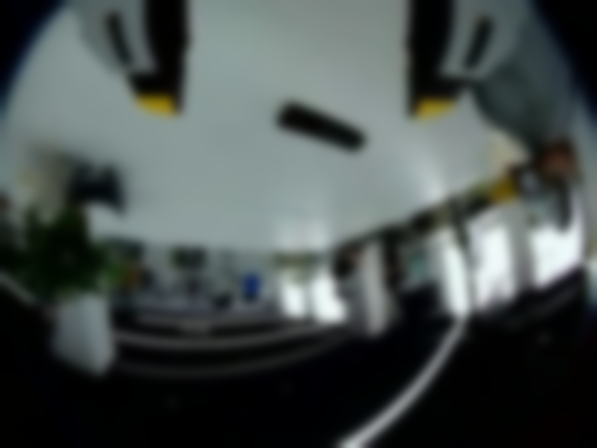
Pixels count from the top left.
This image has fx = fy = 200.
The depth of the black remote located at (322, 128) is 10.3 inches.
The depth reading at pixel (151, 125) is 8.3 inches.
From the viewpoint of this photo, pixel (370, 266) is 145.9 inches away.
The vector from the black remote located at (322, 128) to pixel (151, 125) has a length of 10.0 inches.
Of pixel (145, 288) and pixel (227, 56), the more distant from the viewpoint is pixel (145, 288).
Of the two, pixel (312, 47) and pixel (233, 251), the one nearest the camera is pixel (312, 47).
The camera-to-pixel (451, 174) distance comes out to 17.7 inches.
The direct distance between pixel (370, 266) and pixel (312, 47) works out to 160.9 inches.
